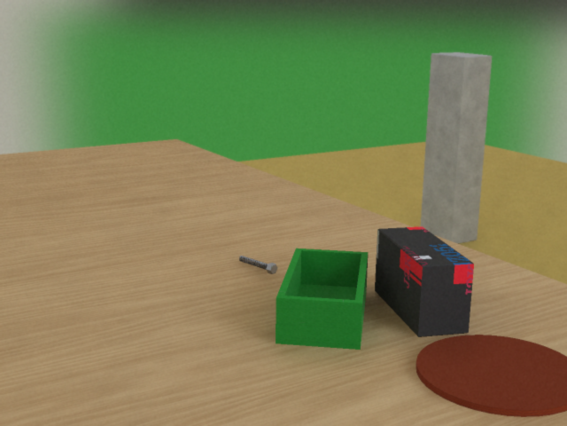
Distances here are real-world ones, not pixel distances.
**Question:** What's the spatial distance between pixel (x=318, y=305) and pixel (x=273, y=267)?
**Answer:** 13.8 centimetres

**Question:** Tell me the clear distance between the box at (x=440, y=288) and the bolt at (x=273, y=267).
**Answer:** 8.2 centimetres

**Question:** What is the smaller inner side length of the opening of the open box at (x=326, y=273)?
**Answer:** 4.4 centimetres

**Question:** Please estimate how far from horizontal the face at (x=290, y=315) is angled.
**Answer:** 90 degrees

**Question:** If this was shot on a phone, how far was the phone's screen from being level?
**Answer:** 75 degrees

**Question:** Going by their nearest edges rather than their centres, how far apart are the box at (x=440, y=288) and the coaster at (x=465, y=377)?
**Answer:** 1.0 centimetres

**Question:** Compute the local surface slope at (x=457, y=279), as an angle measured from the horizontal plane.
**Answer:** 90 degrees

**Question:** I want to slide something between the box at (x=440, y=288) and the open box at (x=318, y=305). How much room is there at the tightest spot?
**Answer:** 0.6 centimetres

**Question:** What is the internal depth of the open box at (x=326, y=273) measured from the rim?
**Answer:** 2.6 centimetres

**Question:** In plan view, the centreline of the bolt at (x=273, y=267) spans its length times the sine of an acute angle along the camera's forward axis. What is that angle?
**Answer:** 43 degrees

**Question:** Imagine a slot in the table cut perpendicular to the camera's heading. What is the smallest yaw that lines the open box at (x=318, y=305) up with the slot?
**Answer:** 82 degrees

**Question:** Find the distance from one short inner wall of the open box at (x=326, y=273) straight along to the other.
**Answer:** 9.3 centimetres

